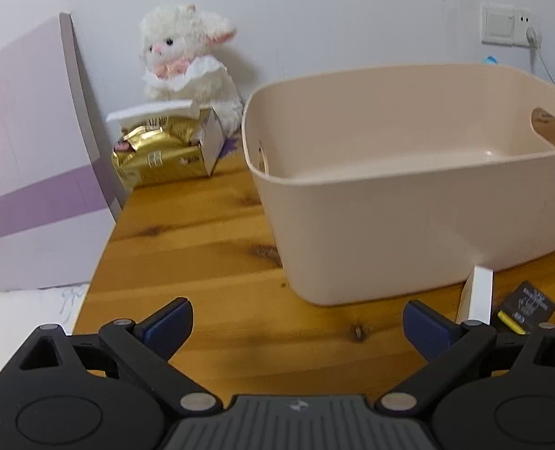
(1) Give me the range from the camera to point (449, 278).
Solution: 21.9 cm or so.
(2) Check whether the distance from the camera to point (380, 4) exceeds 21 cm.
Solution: Yep.
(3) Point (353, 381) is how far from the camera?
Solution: Estimated at 19.8 cm.
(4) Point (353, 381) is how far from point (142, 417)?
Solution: 17.4 cm or so.
